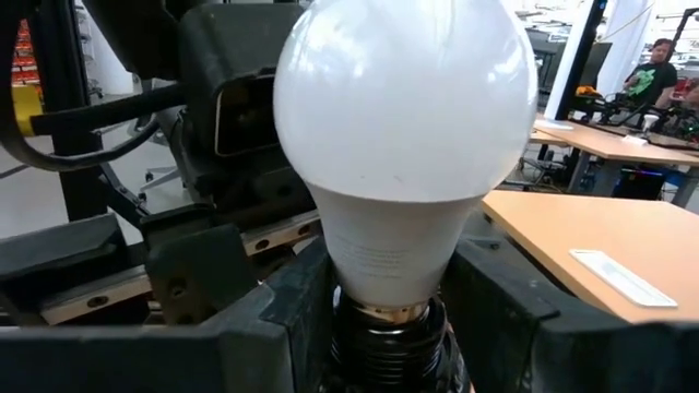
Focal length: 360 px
1. I'd like the distance from the camera to the spot at (485, 358). I need it in mm.
77mm
2. I'd like the distance from the camera to the lightbulb at (404, 142). I need it in mm.
63mm
3. I'd like the distance from the camera to the spot at (335, 333). I need it in mm.
99mm
4. I'd like the distance from the camera to the spot at (389, 289). I need it in mm.
86mm
5. I'd like the distance from the camera to the spot at (619, 186). I need it in mm.
2396mm
6. I'd like the distance from the camera to the spot at (285, 215). I need it in mm.
151mm
7. Tell me the distance from the viewpoint to the spot at (43, 207). I need it in mm.
2118mm
